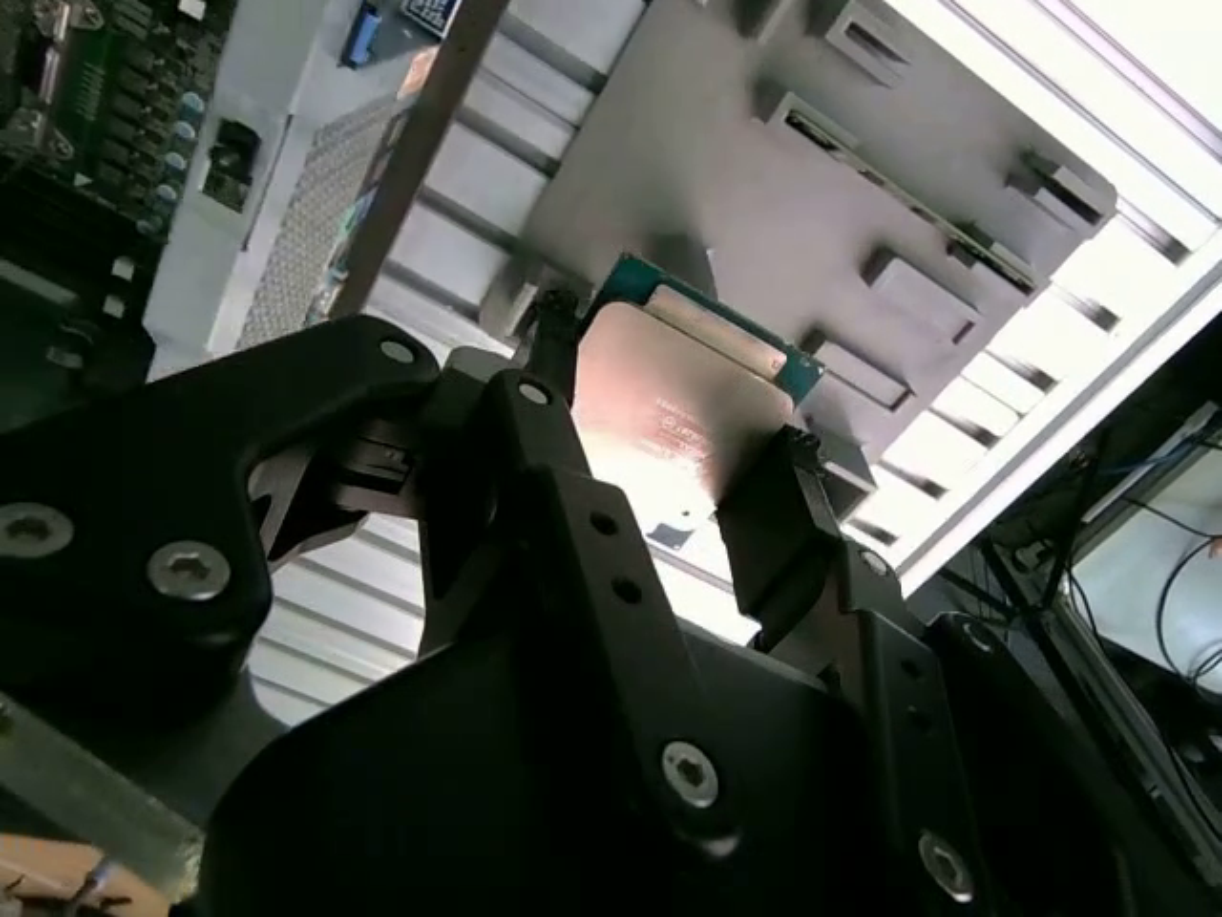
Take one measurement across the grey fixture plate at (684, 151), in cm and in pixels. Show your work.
Real size ≈ 21.5 cm
Edge pixels: (590, 113), (990, 337)
Apparent size = sqrt((990 - 590)^2 + (337 - 113)^2) = 458 px
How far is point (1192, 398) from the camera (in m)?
1.24
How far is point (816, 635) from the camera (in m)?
0.11
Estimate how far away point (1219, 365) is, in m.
1.07
